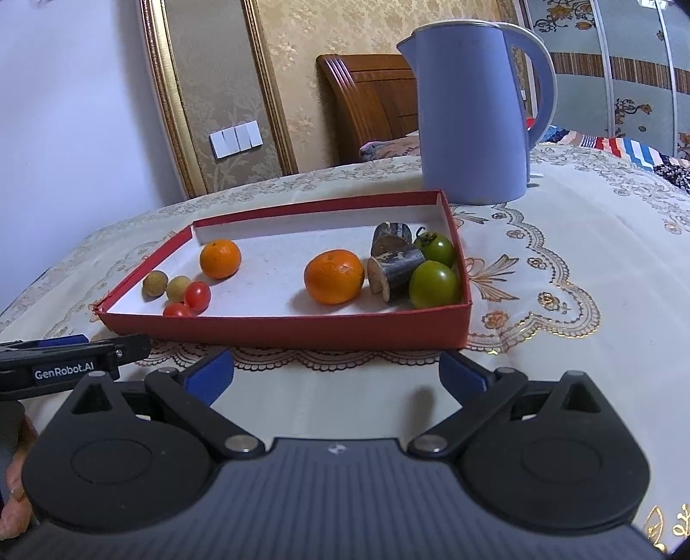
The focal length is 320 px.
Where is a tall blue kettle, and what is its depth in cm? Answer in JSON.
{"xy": [475, 138], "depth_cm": 32.4}
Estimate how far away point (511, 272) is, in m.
0.23
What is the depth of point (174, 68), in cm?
76.2
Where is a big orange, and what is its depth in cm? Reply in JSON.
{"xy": [334, 277], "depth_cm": 22.1}
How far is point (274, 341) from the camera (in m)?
0.20
